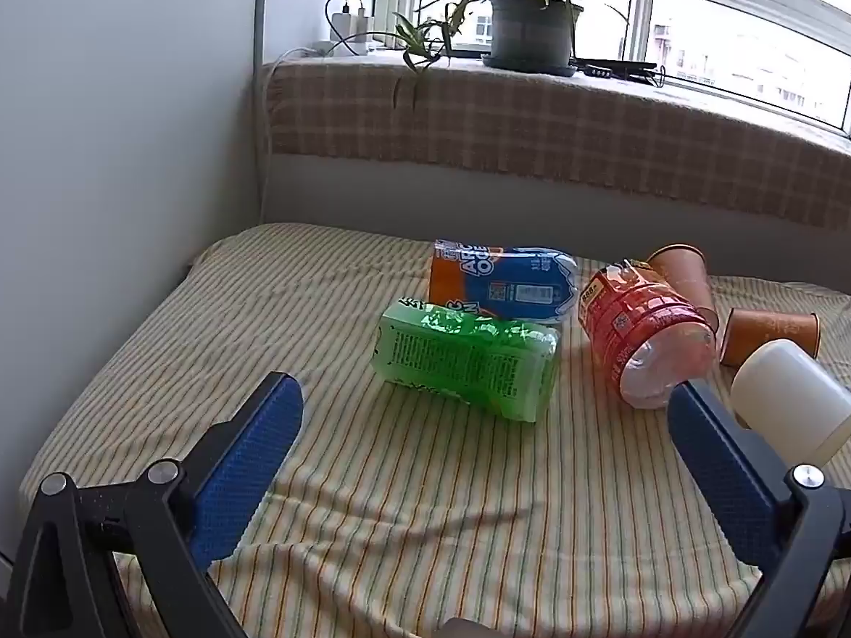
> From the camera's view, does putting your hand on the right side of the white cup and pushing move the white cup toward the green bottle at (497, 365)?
yes
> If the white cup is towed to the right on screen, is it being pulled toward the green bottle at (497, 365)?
no
